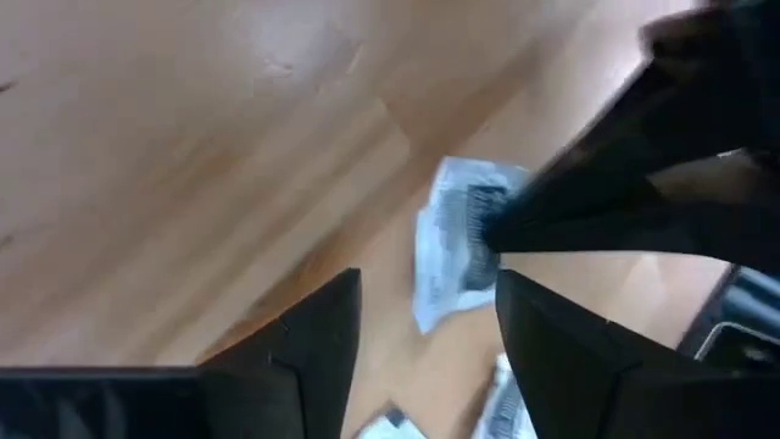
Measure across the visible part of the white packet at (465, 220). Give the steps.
True span ≈ 5.6 cm
Opposite edges: (439, 320), (481, 161)
Apparent span = √((481 − 439)² + (320 − 161)²) = 164 px
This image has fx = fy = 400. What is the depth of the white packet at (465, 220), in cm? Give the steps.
Distance from the camera = focal length × true span ÷ apparent span = 400 × 5.6 ÷ 164 = 13.7 cm
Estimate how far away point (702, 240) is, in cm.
11.6
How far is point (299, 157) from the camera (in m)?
0.10
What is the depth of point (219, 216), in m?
0.09
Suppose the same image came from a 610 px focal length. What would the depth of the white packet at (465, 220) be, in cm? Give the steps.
Distance from the camera = focal length × true span ÷ apparent span = 610 × 5.6 ÷ 164 = 20.8 cm
